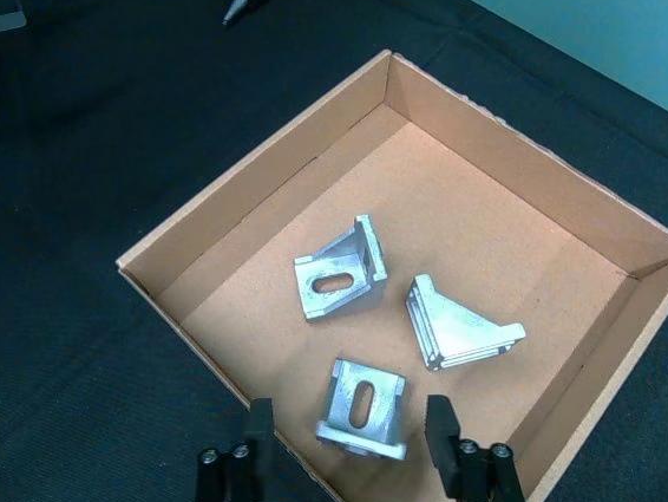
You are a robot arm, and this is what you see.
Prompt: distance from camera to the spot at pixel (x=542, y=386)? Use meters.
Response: 0.23

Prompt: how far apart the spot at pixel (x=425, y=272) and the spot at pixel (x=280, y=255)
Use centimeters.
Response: 8

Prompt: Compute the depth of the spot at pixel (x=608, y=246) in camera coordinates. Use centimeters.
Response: 26

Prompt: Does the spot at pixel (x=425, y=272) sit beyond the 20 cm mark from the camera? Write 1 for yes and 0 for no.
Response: 1

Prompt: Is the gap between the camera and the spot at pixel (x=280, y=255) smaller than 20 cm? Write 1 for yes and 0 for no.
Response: 0

